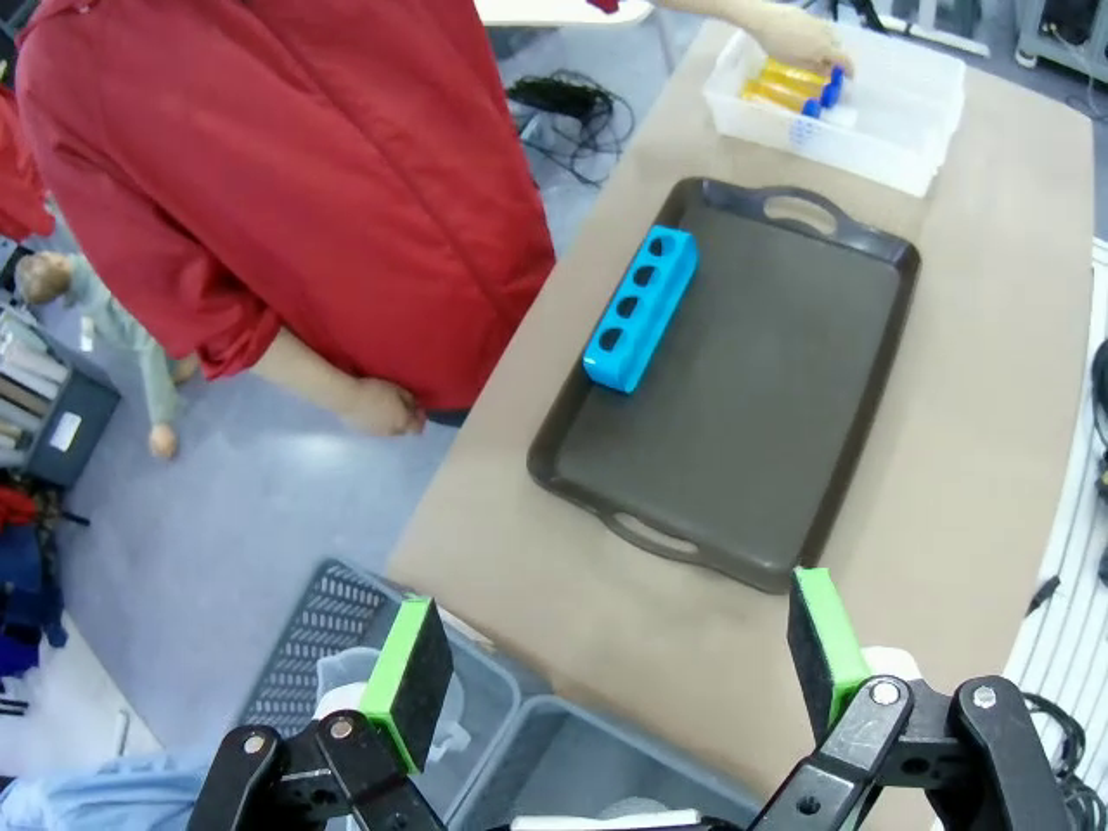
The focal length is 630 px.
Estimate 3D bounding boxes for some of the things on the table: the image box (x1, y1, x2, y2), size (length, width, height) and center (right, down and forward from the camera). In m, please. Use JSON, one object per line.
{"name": "dark brown tray", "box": [528, 180, 919, 592], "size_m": [0.421, 0.284, 0.018], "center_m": [0.186, -0.063, 0.599]}

